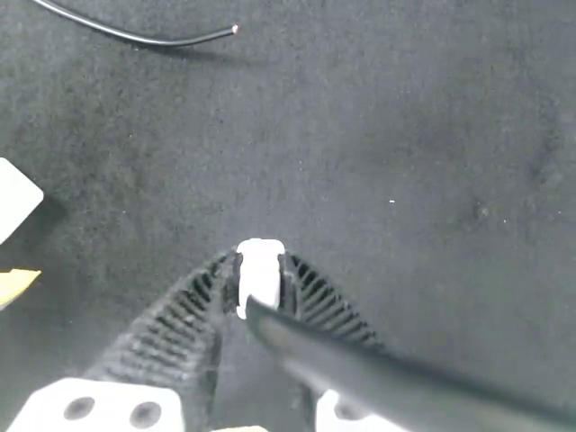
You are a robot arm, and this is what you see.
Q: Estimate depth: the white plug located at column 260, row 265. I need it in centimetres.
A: I'd say 11.9 cm.
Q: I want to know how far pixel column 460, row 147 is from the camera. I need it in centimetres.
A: The depth is 21.9 cm.
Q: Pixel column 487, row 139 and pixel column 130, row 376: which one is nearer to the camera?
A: Pixel column 130, row 376, it seems.
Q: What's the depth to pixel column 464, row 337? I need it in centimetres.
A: The depth is 22.8 cm.
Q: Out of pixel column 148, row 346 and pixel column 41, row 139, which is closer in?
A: Closer: pixel column 148, row 346
